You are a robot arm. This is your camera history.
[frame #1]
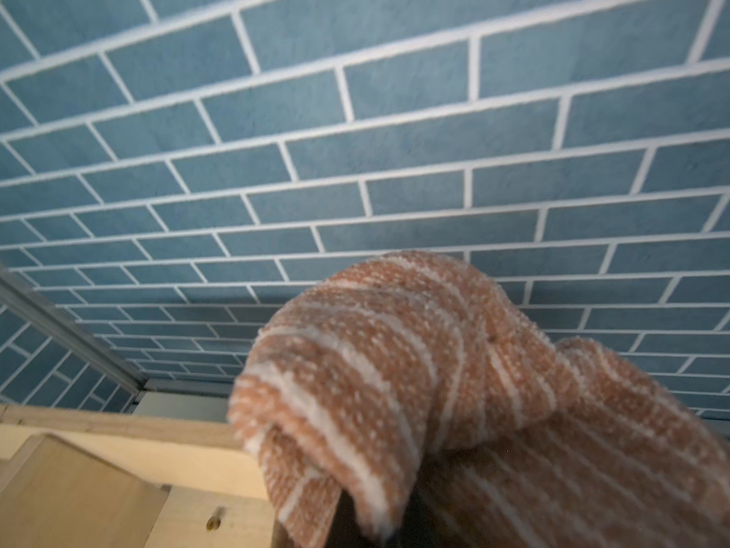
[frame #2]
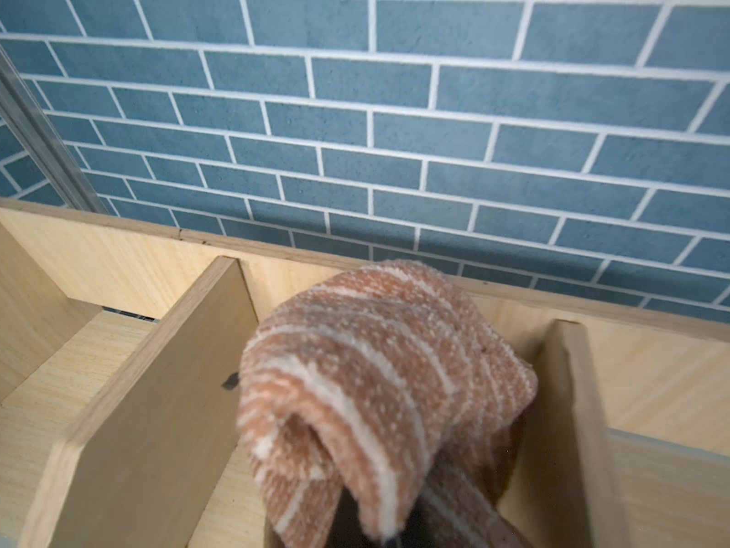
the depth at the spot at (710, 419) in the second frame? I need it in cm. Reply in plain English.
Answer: Depth: 16.0 centimeters.
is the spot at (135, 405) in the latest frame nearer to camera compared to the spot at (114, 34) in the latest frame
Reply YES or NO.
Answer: YES
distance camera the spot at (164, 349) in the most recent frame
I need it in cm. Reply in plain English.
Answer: Around 13.5 centimeters.
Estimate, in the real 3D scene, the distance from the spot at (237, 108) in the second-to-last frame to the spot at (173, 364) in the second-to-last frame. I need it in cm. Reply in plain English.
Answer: About 56.2 centimeters.
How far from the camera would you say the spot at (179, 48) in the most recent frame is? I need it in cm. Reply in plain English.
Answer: Close to 33.2 centimeters.
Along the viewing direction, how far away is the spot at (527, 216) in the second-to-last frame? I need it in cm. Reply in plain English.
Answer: It's 27.5 centimeters away.
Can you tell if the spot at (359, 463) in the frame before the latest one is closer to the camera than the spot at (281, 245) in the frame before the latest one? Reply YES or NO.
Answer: YES
